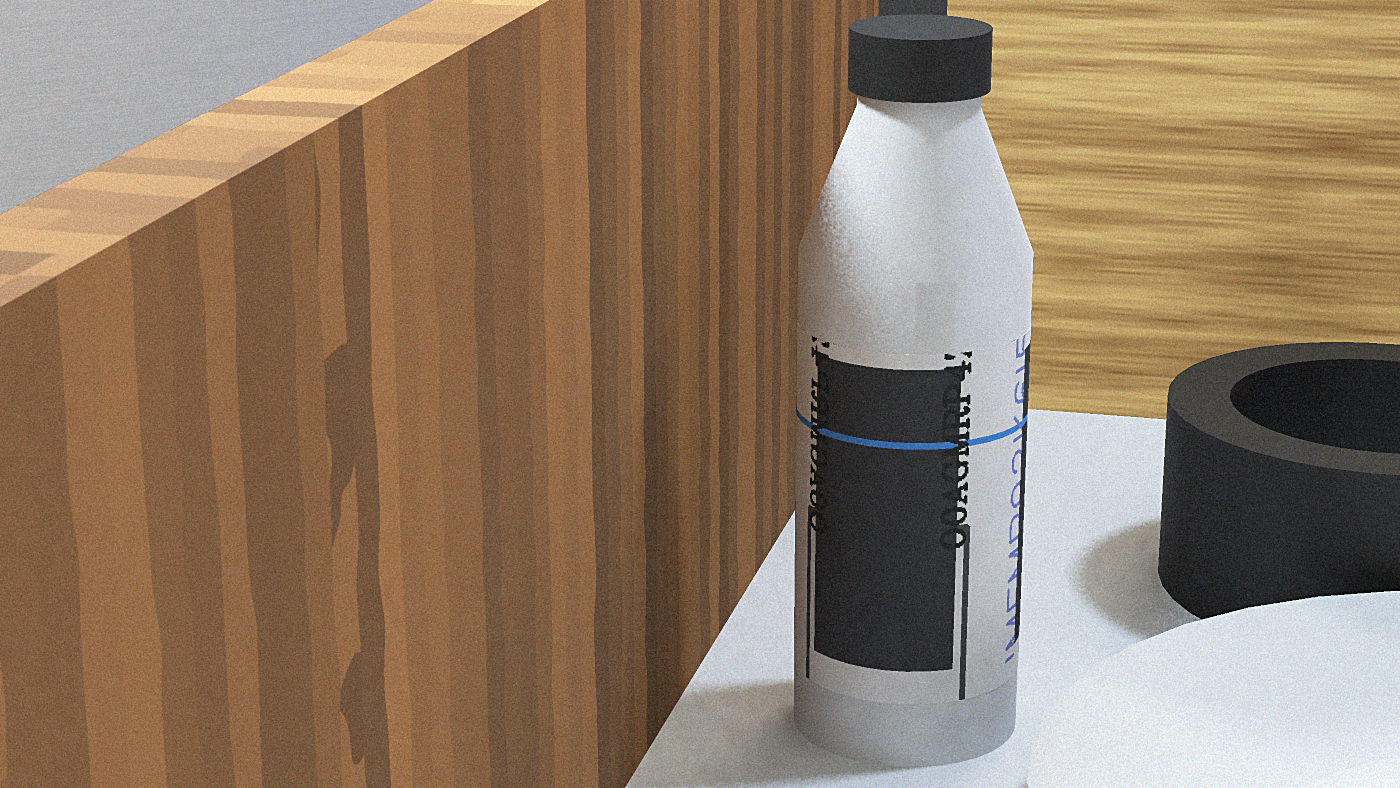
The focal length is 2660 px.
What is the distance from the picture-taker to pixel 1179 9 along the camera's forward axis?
1044 millimetres

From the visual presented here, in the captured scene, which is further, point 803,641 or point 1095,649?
point 1095,649

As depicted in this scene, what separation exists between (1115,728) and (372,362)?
219 millimetres

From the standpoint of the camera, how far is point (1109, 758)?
54.5 centimetres

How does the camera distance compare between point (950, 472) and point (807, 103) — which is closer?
point (950, 472)

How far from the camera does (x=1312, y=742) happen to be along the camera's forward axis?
0.575 metres

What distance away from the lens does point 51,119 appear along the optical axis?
10.384ft

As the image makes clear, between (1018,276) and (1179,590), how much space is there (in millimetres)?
143

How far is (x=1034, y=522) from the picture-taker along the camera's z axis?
0.723 m

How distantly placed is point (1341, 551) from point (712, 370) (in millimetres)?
154

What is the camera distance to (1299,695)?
58.6cm

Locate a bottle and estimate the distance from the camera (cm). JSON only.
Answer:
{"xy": [912, 412], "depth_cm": 55.5}

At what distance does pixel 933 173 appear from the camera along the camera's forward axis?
1.797 ft

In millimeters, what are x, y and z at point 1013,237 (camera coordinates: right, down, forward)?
(66, -33, 557)

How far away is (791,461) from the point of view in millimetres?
722

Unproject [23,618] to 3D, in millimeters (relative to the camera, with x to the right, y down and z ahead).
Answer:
(-76, 25, 300)

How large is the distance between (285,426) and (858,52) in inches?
8.45

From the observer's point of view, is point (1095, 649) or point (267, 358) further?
point (1095, 649)
